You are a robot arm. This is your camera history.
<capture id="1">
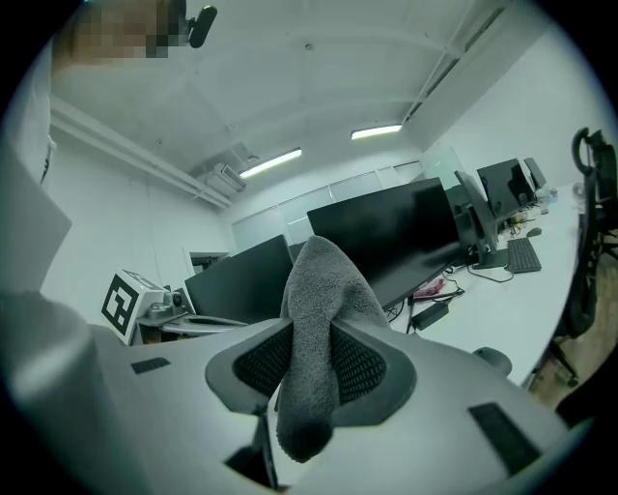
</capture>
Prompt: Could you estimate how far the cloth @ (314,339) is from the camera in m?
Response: It's 0.09m away.

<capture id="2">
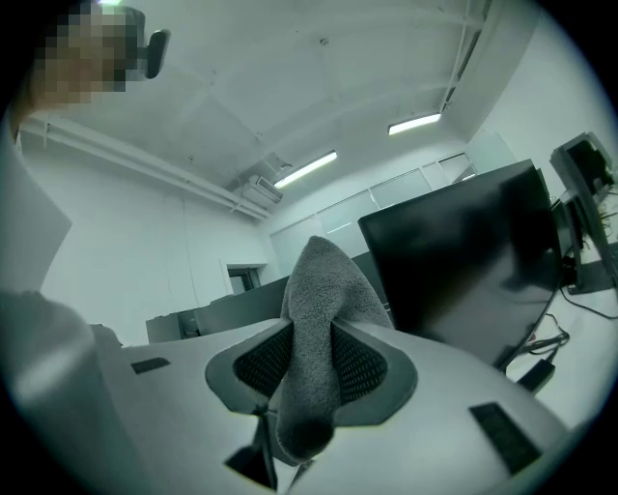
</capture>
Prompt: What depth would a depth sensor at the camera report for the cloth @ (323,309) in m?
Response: Looks like 0.10m.

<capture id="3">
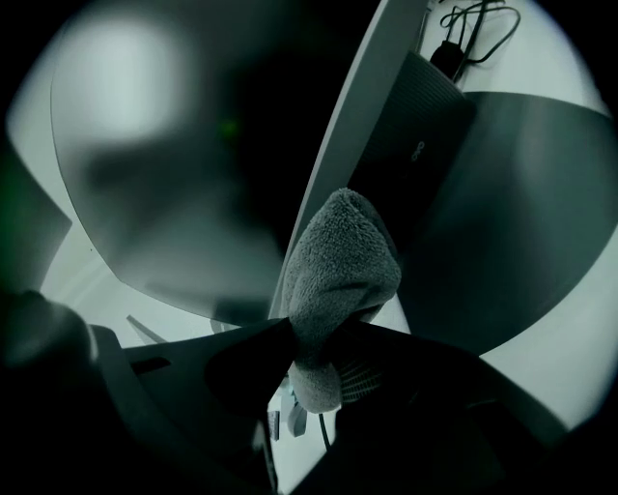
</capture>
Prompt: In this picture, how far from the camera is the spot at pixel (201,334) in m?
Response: Depth: 1.10m.

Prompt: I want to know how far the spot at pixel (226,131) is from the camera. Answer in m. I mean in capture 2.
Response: I'd say 1.74m.

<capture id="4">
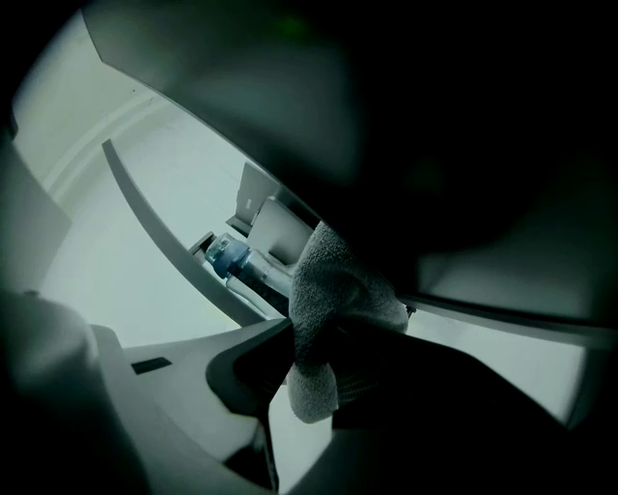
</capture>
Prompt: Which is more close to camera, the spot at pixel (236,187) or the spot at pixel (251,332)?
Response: The spot at pixel (251,332) sits closer.

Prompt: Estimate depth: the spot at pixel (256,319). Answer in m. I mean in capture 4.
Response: Approximately 0.12m.

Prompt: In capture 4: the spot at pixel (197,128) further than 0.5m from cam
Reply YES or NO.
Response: YES

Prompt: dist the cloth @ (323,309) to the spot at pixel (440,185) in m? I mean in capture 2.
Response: Close to 3.57m.

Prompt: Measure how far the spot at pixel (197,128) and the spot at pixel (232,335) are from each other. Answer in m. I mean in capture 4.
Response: Estimated: 2.16m.

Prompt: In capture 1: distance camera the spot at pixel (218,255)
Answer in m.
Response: It's about 2.89m away.

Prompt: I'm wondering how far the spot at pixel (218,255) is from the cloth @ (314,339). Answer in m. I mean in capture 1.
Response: I get 3.45m.

